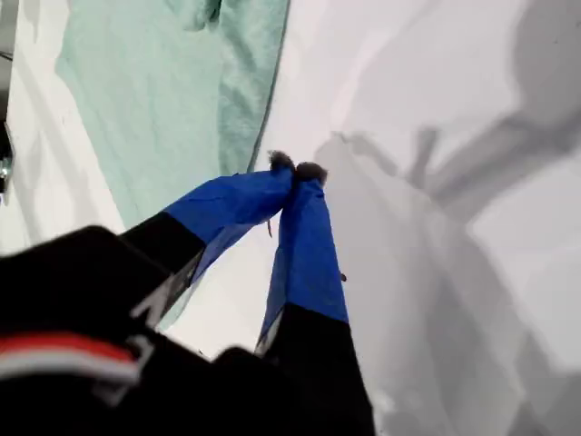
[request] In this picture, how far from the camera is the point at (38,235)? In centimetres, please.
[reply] 58.0 centimetres.
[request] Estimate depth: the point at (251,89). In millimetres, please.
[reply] 214 millimetres.
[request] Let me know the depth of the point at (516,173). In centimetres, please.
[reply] 13.9 centimetres.
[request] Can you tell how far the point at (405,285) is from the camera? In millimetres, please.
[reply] 176 millimetres.
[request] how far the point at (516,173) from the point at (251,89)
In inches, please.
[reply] 4.9 inches.
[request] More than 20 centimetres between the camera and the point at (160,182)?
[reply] Yep.
